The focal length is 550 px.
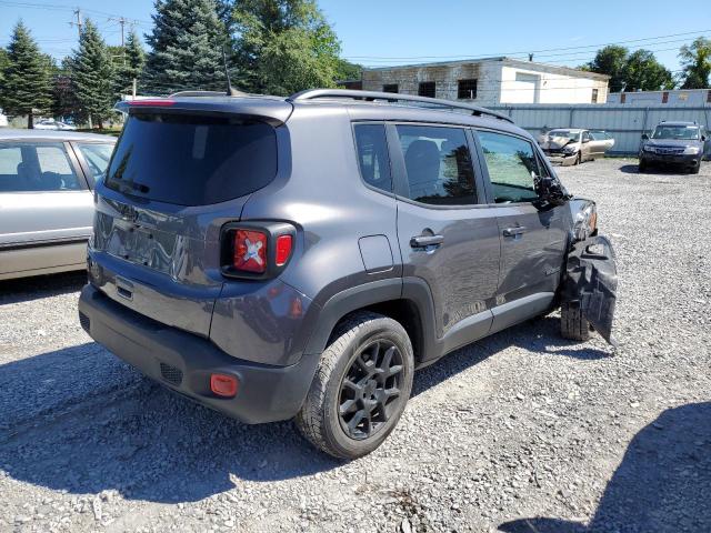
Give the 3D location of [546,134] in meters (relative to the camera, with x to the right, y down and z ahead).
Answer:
(8.38, -5.79, 24.14)

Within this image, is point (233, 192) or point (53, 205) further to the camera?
point (53, 205)

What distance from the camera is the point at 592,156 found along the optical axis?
24.4 m

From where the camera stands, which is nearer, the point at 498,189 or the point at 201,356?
the point at 201,356

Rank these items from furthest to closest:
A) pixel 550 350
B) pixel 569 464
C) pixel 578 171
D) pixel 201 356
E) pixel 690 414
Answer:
pixel 578 171, pixel 550 350, pixel 690 414, pixel 569 464, pixel 201 356

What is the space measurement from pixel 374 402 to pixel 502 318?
1.33 metres

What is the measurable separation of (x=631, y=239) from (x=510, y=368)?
623cm

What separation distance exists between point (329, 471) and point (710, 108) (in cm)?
3079

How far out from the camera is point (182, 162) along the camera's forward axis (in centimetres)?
272

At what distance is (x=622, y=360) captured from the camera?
4.34 m

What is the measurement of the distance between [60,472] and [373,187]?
7.13 ft

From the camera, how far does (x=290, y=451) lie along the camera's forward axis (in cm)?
306

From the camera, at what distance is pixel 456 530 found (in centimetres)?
249

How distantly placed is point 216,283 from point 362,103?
4.20 ft

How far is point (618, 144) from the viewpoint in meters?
29.0

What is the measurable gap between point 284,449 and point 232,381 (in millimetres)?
825

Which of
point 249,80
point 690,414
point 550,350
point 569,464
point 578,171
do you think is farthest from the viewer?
point 249,80

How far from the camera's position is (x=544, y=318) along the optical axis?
5.27 meters

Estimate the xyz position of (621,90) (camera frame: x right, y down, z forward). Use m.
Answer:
(36.79, -24.35, 75.88)

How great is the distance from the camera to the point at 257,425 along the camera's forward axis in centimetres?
327

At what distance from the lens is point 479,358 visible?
4340 mm

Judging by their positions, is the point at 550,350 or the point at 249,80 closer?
the point at 550,350

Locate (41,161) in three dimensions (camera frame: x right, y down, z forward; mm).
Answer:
(-3121, -1044, 5457)
